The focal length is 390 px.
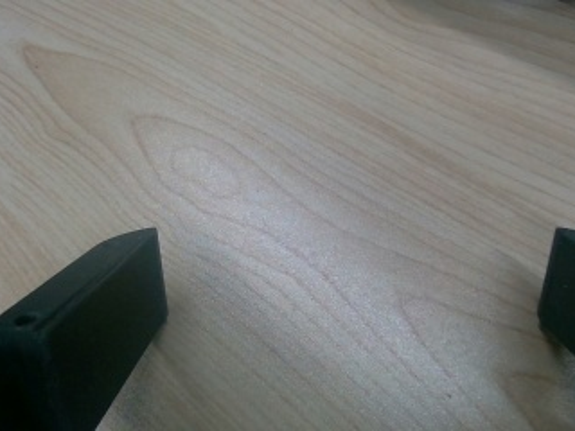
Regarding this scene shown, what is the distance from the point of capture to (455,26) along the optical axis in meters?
0.135

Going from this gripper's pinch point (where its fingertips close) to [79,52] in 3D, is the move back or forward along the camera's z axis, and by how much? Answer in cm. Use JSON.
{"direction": "forward", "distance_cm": 3.0}

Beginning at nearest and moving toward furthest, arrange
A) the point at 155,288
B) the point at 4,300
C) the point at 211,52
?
the point at 155,288 < the point at 4,300 < the point at 211,52

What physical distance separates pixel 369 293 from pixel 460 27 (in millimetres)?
104

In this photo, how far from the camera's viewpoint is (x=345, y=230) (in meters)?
0.103

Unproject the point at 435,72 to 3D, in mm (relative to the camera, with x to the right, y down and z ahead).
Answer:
(49, -47, 126)

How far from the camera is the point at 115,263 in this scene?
69 mm

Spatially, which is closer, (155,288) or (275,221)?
(155,288)

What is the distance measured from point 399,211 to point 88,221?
0.084m

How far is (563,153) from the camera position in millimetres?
108

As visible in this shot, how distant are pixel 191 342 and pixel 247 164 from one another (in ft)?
0.166

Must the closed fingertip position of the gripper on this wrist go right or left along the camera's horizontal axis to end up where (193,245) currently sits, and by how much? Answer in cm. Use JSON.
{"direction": "left", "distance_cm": 4.2}

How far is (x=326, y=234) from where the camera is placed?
0.103m

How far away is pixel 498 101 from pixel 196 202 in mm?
98

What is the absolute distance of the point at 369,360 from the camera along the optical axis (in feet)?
0.288

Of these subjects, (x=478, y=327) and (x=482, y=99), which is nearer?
(x=478, y=327)

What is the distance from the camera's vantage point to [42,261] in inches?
4.18

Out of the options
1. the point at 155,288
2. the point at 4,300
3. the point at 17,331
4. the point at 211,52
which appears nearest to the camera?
the point at 17,331

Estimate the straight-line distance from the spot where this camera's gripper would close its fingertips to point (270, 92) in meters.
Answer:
0.053

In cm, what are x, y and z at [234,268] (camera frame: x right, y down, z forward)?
(-1.3, 1.3, 10.0)

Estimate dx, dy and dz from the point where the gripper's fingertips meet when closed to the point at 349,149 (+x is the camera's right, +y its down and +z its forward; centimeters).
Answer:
(0.1, -2.6, 0.3)

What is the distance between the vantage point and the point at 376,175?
110mm

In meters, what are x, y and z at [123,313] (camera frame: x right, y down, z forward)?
(-0.028, 0.017, 0.070)

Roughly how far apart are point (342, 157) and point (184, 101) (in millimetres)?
54

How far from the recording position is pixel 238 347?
91 millimetres

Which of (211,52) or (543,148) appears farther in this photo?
(211,52)
